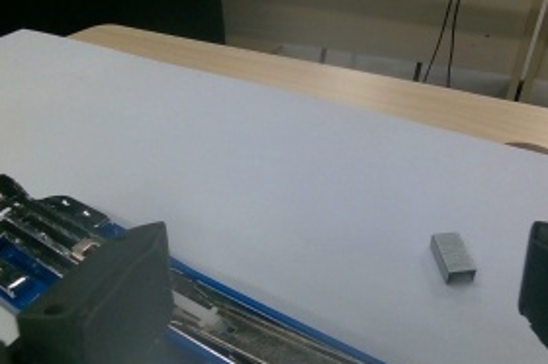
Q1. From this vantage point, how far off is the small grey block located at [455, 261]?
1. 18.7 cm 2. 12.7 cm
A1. 1

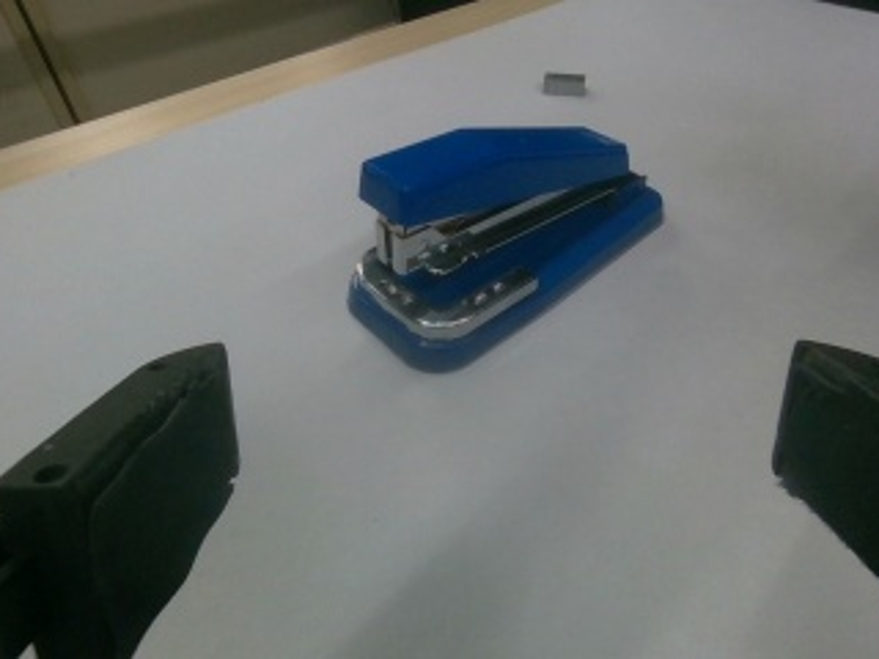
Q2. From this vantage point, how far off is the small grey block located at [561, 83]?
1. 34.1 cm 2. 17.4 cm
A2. 1

